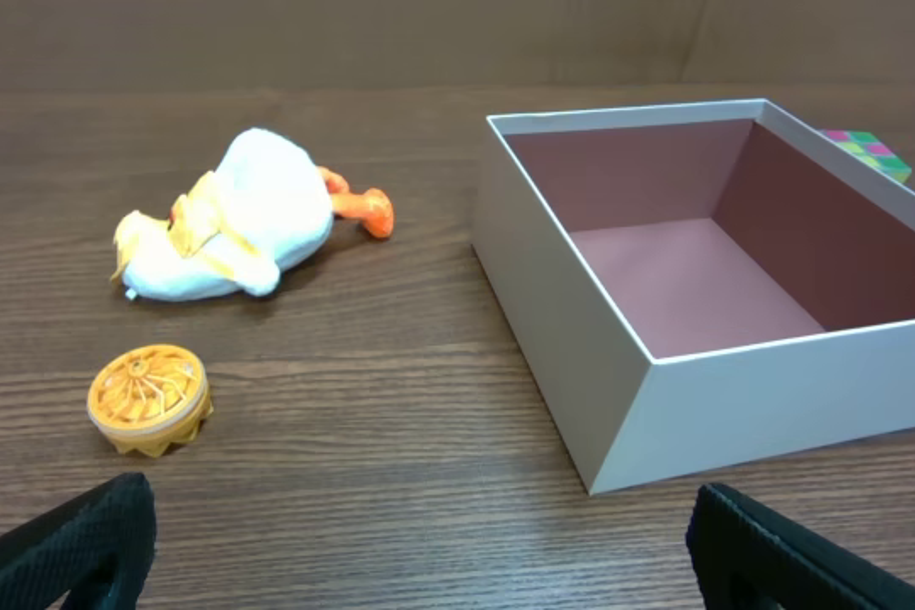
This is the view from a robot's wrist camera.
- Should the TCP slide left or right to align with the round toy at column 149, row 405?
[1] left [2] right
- [1]
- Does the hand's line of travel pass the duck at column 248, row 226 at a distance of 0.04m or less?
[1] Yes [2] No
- [2]
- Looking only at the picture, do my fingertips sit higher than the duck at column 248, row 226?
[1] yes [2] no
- [2]
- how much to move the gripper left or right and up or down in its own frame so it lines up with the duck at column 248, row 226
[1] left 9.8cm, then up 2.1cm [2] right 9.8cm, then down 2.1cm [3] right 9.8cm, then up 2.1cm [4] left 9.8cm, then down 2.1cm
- [4]
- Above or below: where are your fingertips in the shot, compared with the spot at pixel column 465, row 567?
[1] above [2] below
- [1]
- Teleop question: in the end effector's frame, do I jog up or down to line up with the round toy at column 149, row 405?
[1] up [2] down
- [2]
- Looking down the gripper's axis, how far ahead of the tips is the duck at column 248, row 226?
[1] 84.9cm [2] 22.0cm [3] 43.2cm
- [2]
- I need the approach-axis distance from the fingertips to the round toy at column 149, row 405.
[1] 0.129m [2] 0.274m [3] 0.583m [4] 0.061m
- [1]
